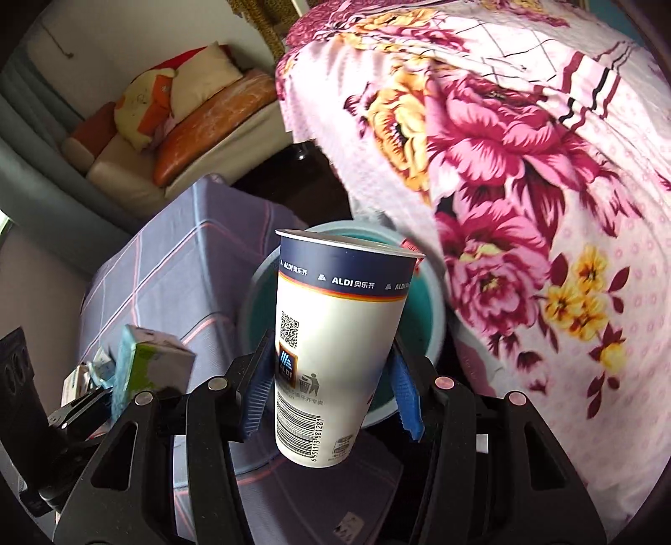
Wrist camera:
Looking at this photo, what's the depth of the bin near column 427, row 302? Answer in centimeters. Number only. 25
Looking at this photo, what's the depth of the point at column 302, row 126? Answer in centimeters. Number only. 45
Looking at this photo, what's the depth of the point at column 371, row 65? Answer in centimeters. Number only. 22
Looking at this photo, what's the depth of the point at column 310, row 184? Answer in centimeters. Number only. 108
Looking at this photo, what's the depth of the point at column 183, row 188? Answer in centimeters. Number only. 89
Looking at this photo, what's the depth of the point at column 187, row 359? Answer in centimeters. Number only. 13
